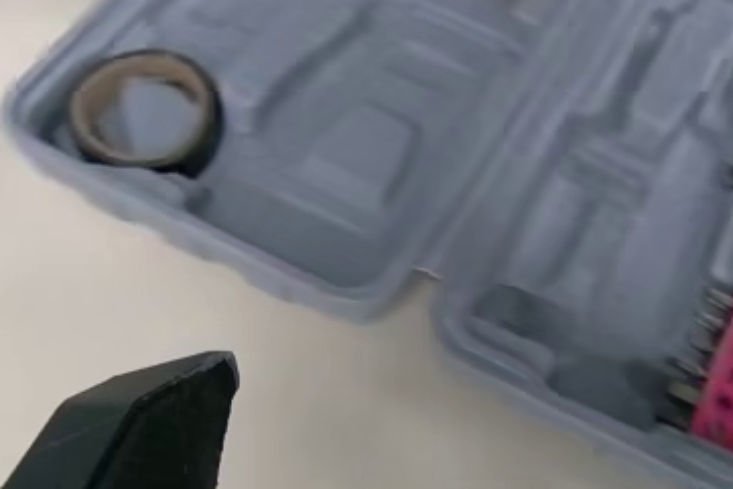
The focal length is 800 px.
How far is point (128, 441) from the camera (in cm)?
7.0
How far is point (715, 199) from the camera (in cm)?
23.2
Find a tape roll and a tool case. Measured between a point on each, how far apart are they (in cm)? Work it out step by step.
Tape roll: pixel (98, 94), depth ≈ 22.5 cm
Tool case: pixel (508, 116), depth ≈ 23.1 cm
Offset across the image ≈ 11.7 cm
Depth offset = 23.1 - 22.5 = 0.6 cm
Total distance = √(offset across the image² + depth offset²) = √(11.7² + 0.6²) = 11.7 cm
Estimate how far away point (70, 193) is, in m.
0.221
